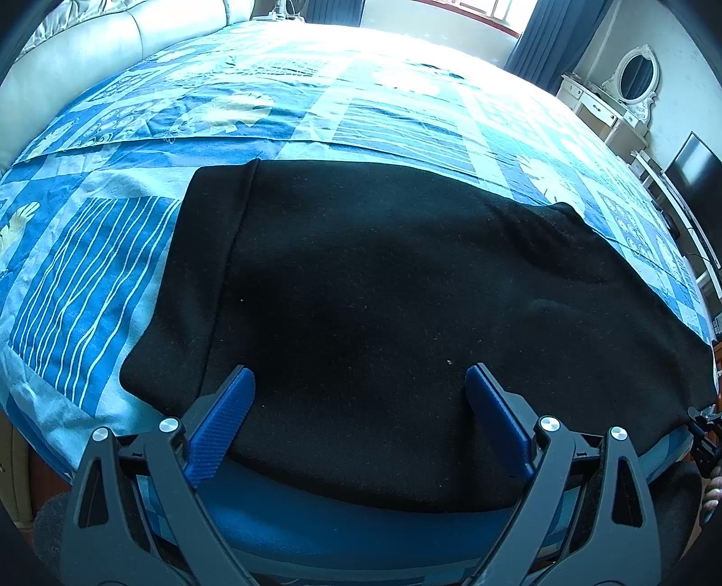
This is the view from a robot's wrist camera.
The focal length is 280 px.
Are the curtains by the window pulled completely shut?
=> No, they're open.
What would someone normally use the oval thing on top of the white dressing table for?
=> Looking at their reflection.
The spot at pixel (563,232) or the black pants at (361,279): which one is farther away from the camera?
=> The spot at pixel (563,232), by depth.
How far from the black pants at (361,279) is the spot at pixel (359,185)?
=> That's roughly 6.3 cm.
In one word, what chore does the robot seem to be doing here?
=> Folding
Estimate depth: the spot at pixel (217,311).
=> About 11.4 cm from the camera.
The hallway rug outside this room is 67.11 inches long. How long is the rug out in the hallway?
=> The hallway rug is 67.11 inches long.
